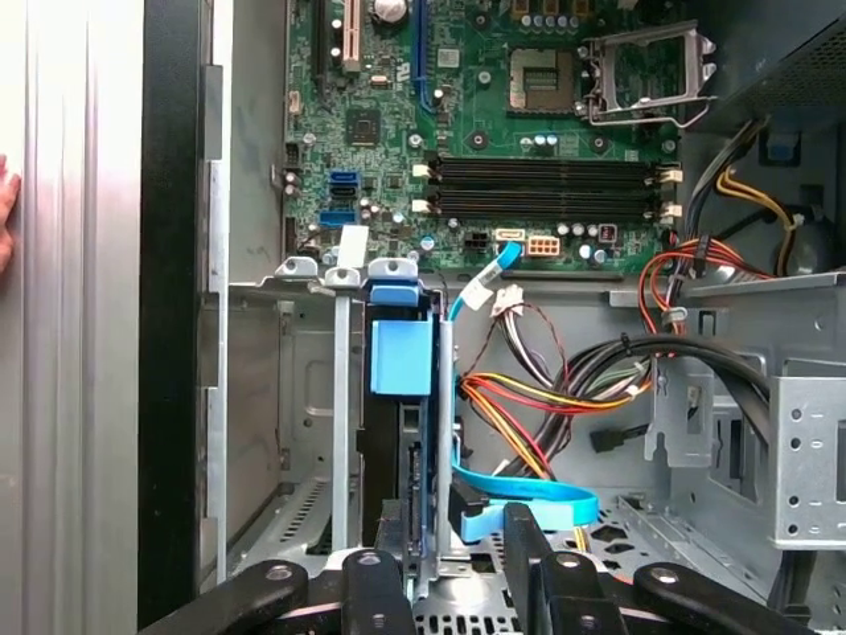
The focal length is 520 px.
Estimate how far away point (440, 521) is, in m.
0.20
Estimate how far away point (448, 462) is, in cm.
19.5
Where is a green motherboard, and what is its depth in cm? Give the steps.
Position in the image: (447, 139)
Edge pixels: (286, 130), (676, 138)
Size in pixels = sqrt((676 - 286)^2 + (138 - 130)^2) = 390 px
True size ≈ 24.1 cm
Distance from the camera = focal length * true size / size in pixels = 520 * 24.1 / 390 = 32.1 cm
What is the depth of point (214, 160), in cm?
17.2
